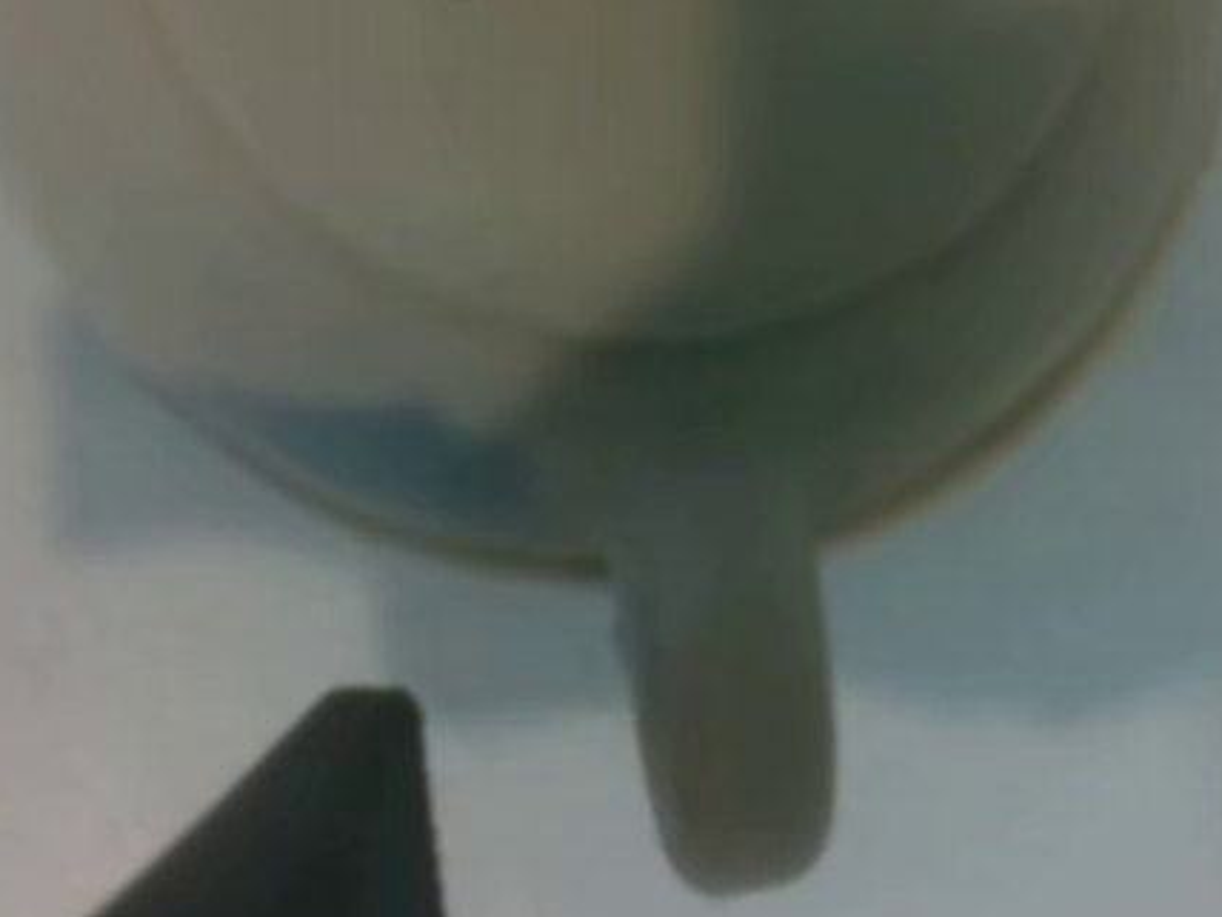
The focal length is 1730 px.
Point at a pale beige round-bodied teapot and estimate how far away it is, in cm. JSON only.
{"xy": [603, 81], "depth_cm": 15.6}
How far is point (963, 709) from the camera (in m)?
0.182
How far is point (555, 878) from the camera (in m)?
0.178
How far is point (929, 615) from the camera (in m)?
0.181
